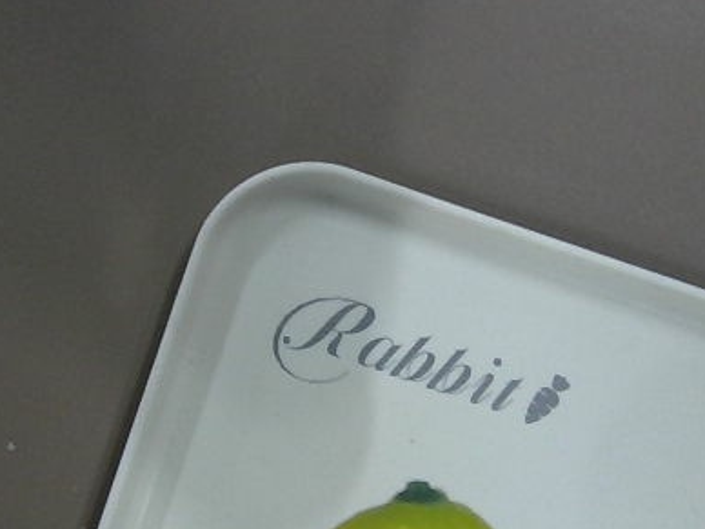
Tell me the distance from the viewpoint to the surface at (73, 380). 251 millimetres
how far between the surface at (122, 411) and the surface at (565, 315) 136 millimetres
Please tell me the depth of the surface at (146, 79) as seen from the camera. 252 millimetres
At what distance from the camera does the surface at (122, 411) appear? 251 millimetres
